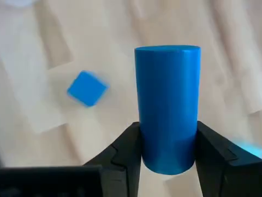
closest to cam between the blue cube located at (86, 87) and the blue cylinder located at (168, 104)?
The blue cylinder.
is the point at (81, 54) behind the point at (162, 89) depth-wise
Yes.
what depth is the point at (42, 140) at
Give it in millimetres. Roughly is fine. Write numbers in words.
Two hundred thirty-eight millimetres.
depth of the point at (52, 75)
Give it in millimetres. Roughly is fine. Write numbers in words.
Two hundred thirty-one millimetres.
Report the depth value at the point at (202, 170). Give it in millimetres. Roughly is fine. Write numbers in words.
Seventy-eight millimetres.
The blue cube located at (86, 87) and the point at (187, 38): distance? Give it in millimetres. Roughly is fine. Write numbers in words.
One hundred thirty-eight millimetres.
